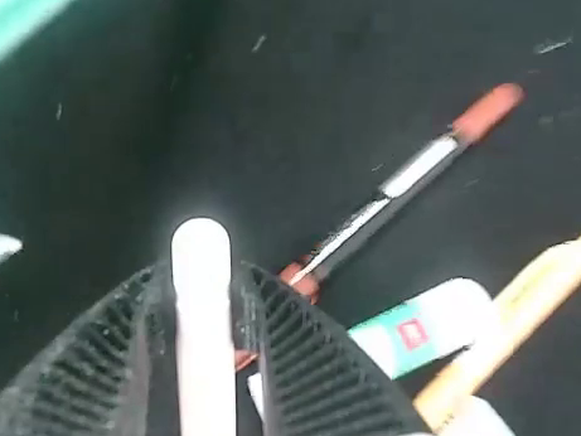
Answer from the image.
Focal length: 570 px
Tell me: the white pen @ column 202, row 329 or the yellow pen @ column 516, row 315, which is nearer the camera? The white pen
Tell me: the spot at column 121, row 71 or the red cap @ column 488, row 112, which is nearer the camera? The spot at column 121, row 71
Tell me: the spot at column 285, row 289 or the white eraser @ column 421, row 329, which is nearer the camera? The spot at column 285, row 289
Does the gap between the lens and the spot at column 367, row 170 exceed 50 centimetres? Nope
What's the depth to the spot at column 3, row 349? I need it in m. 0.172 metres
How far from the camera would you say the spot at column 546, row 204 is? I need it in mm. 224 millimetres
